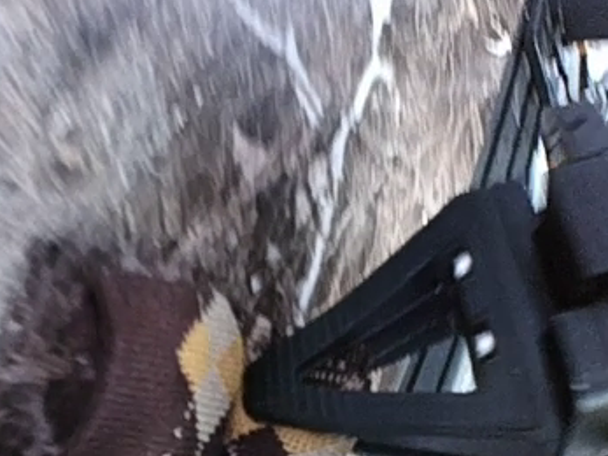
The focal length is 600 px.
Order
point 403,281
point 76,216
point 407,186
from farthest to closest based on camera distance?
1. point 407,186
2. point 403,281
3. point 76,216

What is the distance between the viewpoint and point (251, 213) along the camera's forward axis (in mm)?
171

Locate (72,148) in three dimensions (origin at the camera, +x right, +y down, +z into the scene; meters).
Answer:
(-0.050, -0.018, 0.123)

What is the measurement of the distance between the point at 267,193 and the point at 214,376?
0.06 m

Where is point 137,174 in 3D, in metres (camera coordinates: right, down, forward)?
(-0.039, -0.013, 0.138)

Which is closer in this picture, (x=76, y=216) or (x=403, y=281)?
(x=76, y=216)

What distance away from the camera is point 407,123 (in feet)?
0.82

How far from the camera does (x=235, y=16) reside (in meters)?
0.17

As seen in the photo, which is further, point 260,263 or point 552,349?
point 260,263

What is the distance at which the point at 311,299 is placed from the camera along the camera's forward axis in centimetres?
19.5

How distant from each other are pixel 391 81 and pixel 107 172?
0.14 m

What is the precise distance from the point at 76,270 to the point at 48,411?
3.2cm

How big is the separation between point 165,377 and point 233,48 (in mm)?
94

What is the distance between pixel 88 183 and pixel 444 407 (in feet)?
0.30

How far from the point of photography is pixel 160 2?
143 mm

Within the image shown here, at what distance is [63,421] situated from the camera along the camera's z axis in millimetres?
120

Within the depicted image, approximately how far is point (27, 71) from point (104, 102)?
0.068ft

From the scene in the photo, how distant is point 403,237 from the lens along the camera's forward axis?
0.25 metres

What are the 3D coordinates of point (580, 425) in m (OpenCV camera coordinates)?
(0.054, 0.036, 0.103)

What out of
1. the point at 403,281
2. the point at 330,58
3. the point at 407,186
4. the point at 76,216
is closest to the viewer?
the point at 76,216

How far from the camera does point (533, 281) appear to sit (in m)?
0.13

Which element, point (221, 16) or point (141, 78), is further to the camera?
point (221, 16)

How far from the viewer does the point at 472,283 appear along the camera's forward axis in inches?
5.27
